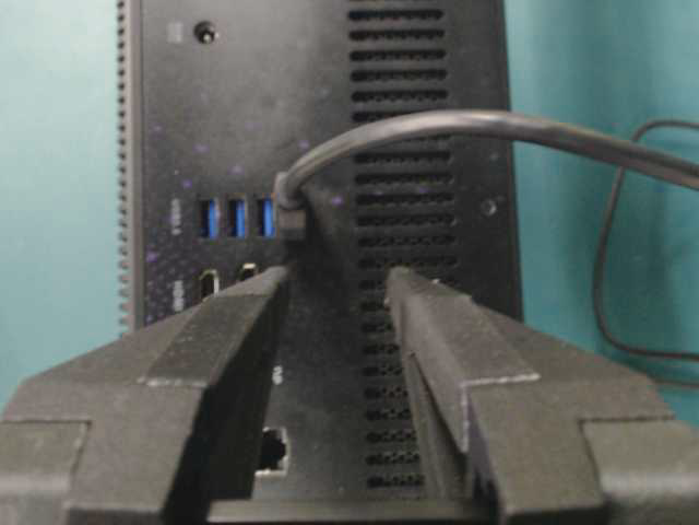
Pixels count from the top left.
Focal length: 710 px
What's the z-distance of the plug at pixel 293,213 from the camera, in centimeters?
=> It's roughly 17.8 cm from the lens.
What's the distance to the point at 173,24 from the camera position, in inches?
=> It's roughly 8.0 in from the lens.
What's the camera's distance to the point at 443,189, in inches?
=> I'd say 8.2 in.
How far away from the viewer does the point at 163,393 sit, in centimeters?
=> Estimated at 8.5 cm.
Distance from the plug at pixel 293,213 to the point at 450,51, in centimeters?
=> 7.4 cm or so.
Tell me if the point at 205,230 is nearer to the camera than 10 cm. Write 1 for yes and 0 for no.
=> 0
